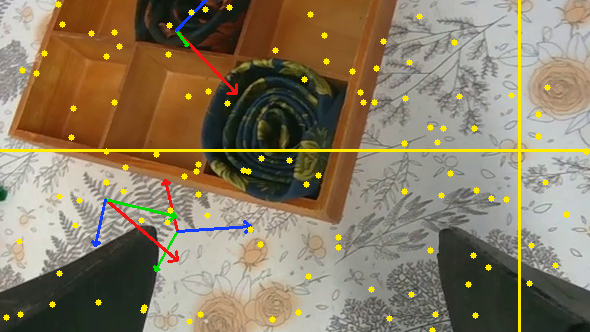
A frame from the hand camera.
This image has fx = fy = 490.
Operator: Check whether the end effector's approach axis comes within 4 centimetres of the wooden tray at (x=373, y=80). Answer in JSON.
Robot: {"estimate": false}
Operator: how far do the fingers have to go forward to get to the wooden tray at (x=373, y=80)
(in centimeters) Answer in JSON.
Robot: {"estimate_cm": 19}
